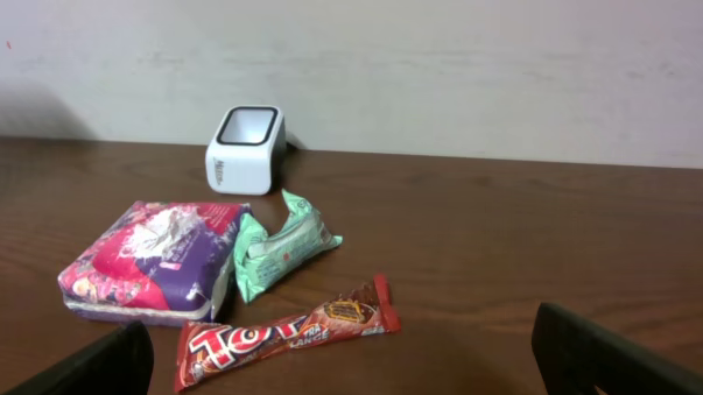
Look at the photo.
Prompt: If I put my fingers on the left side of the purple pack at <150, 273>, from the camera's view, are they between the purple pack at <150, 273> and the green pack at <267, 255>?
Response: no

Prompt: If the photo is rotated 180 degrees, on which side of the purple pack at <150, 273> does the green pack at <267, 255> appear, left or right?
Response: left

